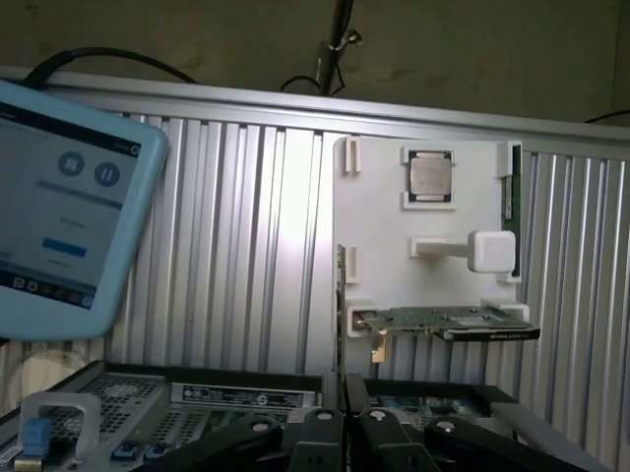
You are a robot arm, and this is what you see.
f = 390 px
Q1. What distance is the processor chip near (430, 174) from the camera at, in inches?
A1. I'd estimate 15.6 in.

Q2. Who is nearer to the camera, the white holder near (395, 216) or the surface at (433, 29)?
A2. It looks like the white holder near (395, 216) is nearer.

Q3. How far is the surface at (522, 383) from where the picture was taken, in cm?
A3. Maybe 42.2 cm.

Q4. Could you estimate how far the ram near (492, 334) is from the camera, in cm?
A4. It's roughly 34.0 cm from the lens.

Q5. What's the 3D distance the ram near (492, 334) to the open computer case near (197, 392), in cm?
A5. Roughly 28.5 cm.

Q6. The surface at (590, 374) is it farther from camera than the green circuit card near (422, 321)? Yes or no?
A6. yes

